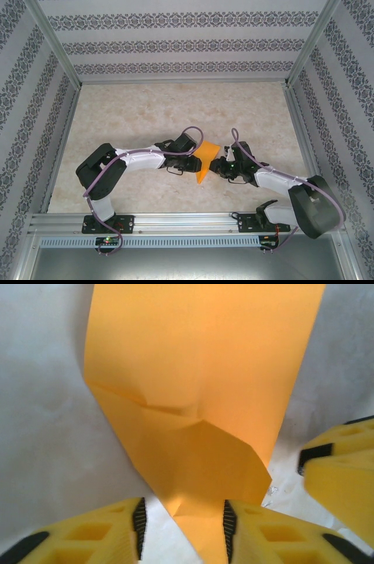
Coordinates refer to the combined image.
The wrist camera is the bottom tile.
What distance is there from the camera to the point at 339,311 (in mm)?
156

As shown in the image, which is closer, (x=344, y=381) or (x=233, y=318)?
(x=233, y=318)

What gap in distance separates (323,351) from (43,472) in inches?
6.94

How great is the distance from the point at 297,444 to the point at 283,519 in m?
0.10

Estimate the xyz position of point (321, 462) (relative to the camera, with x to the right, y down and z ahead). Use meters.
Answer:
(0.060, 0.016, 0.099)

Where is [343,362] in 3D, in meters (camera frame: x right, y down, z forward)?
(0.117, -0.046, 0.166)

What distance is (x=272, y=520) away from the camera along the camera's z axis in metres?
0.07

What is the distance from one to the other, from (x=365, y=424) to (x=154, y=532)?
0.12m

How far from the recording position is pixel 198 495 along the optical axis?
0.12 metres

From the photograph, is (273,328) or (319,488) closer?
(319,488)

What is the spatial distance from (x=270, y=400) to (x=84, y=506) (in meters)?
0.11

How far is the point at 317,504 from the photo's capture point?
0.577 feet

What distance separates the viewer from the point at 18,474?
0.09m

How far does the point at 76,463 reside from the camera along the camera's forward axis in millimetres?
93

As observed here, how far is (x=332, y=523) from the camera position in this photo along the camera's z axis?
0.624ft

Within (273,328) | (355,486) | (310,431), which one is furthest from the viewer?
(310,431)

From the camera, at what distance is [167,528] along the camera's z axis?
0.387 ft
